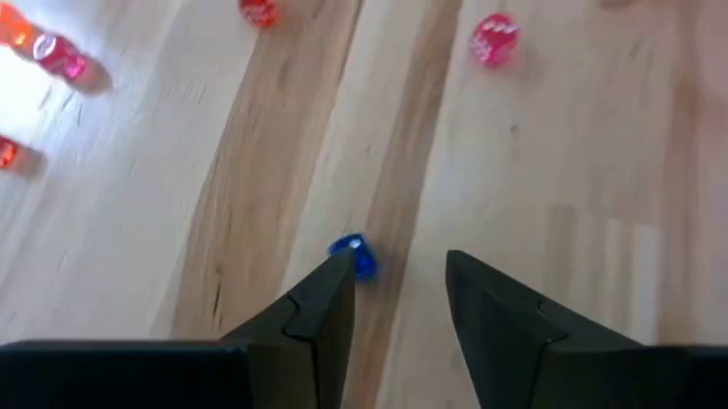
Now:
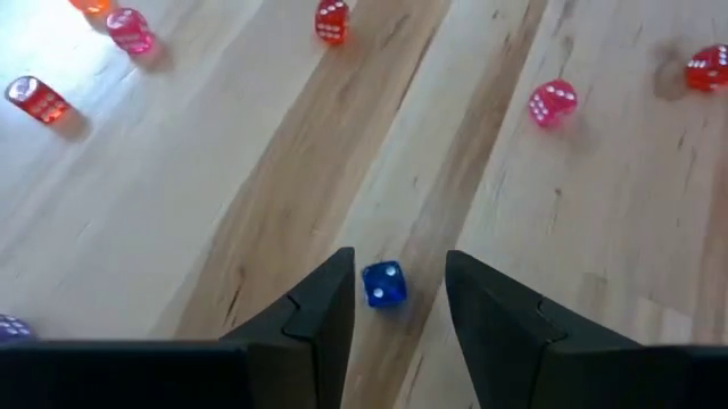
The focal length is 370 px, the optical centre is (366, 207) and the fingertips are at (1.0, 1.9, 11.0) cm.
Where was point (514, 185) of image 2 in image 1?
[469, 131]
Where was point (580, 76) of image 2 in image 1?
[519, 4]
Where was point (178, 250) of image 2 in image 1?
[155, 262]
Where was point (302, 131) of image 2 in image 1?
[250, 118]
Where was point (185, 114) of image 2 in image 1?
[134, 129]
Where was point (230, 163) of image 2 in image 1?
[187, 167]
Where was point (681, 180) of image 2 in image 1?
[638, 90]
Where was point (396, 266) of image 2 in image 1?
[361, 238]
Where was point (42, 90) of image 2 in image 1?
out of view
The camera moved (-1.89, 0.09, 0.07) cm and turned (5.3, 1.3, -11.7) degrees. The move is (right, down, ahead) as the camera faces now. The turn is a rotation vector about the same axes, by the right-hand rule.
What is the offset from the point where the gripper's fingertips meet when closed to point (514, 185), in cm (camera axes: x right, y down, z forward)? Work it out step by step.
Match in image 1: (469, 131)
Lens distortion: small
With the camera's turn undone = (469, 131) rotated by (-5.3, -1.3, 11.7) degrees = (468, 187)
Shift in x = 468 - 514 = -46 px
Pixels from centre = 468 - 366 = 102 px
Depth = (focal length * move right - pixels from centre * move ahead) / shift = (370 * (-1.89) - 102 * 0.07) / (-46) = (-699.3 - 7.14) / (-46) = -706.44 / (-46) = 15.4 cm
Right of the camera = (x - centre x) * depth / focal length = (514 - 366) * 15.4 / 370 = 6.2 cm
Down from the camera = (y - centre y) * depth / focal length = (185 - 207) * 15.4 / 370 = -0.9 cm
From the fingertips = (right, down, depth) - fingertips = (6.2, -0.9, 15.4) - (1.0, 1.9, 11.0) = (5.2, -2.8, 4.4) cm
Would the fingertips close on that exact spot? no
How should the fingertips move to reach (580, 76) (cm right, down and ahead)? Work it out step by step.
Match in image 1: (519, 4)
Lens distortion: small
With the camera's turn undone = (519, 4) rotated by (-5.3, -1.3, 11.7) degrees = (536, 80)
Shift in x = 536 - 580 = -44 px
Pixels from centre = 536 - 366 = 170 px
Depth = (focal length * move right - pixels from centre * move ahead) / shift = (370 * (-1.89) - 170 * 0.07) / (-44) = (-699.3 - 11.9) / (-44) = -711.2 / (-44) = 16.2 cm
Right of the camera = (x - centre x) * depth / focal length = (580 - 366) * 16.2 / 370 = 9.4 cm
Down from the camera = (y - centre y) * depth / focal length = (76 - 207) * 16.2 / 370 = -5.7 cm
From the fingertips = (right, down, depth) - fingertips = (9.4, -5.7, 16.2) - (1.0, 1.9, 11.0) = (8.4, -7.6, 5.2) cm
Would the fingertips close on that exact spot? no
